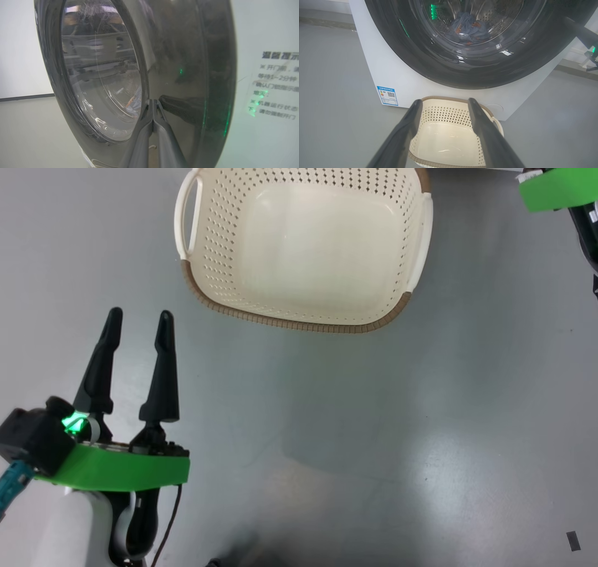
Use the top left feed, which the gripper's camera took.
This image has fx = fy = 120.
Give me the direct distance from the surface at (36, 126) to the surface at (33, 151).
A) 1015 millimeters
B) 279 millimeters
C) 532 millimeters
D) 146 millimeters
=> B
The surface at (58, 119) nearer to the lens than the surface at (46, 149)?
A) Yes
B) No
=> B
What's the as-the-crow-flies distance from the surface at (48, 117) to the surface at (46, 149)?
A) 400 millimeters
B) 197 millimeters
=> A
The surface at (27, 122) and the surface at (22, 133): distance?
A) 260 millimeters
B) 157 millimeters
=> B
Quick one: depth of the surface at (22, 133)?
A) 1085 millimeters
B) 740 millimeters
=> B
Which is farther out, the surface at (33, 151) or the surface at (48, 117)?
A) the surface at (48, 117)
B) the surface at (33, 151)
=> A
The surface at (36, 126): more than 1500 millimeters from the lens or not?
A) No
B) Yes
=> A
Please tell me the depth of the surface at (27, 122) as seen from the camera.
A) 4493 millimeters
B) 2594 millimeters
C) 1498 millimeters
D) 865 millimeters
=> D
